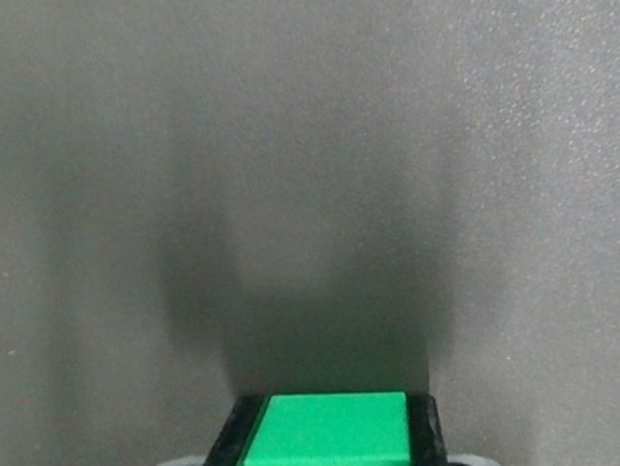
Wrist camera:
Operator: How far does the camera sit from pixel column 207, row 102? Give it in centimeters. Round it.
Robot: 16
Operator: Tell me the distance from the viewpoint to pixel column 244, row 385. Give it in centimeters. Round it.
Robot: 16
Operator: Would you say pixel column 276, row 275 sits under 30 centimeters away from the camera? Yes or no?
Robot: yes
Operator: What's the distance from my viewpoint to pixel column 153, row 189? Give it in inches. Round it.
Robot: 6
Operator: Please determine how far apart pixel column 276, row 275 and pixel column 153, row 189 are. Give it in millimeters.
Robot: 38
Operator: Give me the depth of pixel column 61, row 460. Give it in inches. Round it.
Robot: 7
